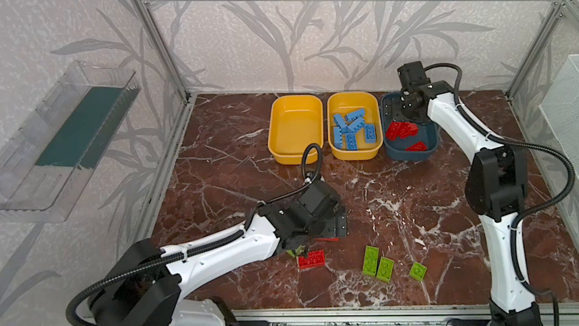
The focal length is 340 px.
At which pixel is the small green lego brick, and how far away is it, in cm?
(418, 271), 82.8 cm
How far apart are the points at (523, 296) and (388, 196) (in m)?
0.403
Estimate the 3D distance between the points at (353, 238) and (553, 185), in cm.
65.3
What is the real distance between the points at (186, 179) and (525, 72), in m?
1.144
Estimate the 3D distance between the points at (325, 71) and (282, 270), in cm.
65.7
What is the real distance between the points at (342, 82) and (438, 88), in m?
0.525
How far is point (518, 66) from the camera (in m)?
1.187
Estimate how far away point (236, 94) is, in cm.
123.4
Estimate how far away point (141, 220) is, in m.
0.980
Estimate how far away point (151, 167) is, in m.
1.075
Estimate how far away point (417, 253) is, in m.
0.873
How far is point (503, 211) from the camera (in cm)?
63.0
